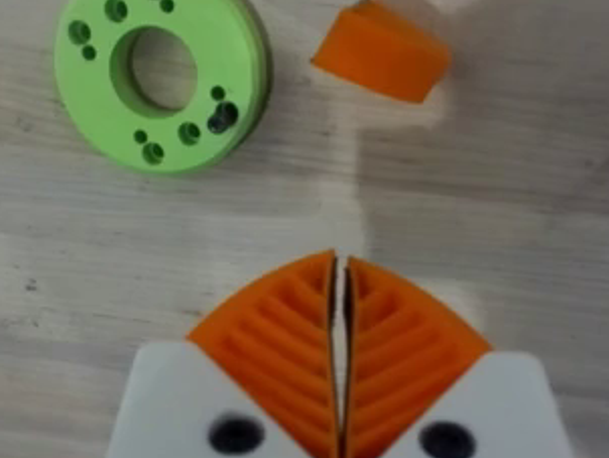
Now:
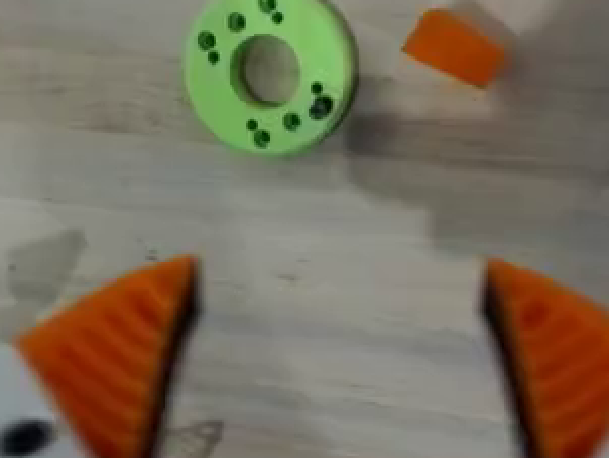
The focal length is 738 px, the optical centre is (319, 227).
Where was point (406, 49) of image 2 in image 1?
[318, 60]
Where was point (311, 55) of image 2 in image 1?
[210, 53]
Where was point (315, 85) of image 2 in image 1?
[216, 90]
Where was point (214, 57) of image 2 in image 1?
[90, 52]
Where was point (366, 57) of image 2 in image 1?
[281, 54]
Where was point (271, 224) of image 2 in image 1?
[170, 252]
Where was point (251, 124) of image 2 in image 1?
[139, 135]
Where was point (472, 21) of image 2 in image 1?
[408, 12]
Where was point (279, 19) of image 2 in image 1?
[169, 6]
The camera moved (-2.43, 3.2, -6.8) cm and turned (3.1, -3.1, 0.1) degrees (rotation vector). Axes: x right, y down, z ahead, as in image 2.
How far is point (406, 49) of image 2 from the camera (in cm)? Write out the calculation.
In image 1: (318, 60)
Lens distortion: small
Corrected for the turn = (318, 60) rotated by (-3.1, 3.1, -0.1) degrees = (358, 101)
Parallax in y = 101 - 49 = 52 px
Pixels from centre = 101 - 227 = -126 px
Depth = (focal length * move down - pixels from centre * move ahead) / parallax = (738 * 3.2 - (-126) * (-6.8)) / 52 = (2361.6 - 856.8) / 52 = 1504.8 / 52 = 28.9 cm
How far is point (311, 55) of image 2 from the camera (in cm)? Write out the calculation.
In image 1: (210, 53)
Lens distortion: small
Corrected for the turn = (210, 53) rotated by (-3.1, 3.1, -0.1) degrees = (251, 96)
Parallax in x = 251 - 311 = -60 px
Pixels from centre = 251 - 319 = -68 px
Depth = (focal length * move right - pixels from centre * move ahead) / parallax = (738 * (-2.43) - (-68) * (-6.8)) / (-60) = (-1793.34 - 462.4) / (-60) = -2255.74 / (-60) = 37.6 cm
